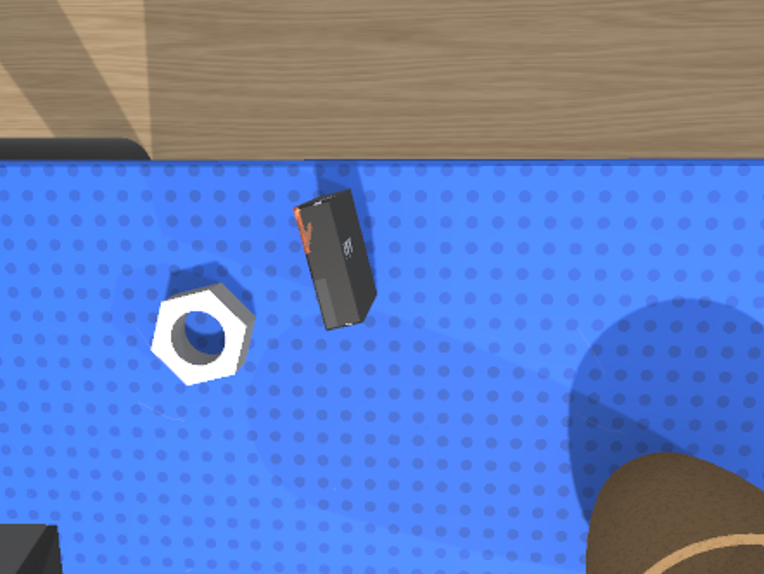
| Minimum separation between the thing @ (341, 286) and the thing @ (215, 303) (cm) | 3.5 |
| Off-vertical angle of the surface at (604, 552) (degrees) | 4 |
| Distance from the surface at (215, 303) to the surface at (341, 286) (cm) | 6.4 |
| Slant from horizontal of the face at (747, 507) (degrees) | 88 |
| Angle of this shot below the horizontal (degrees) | 80 |
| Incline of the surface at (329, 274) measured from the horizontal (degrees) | 0 |
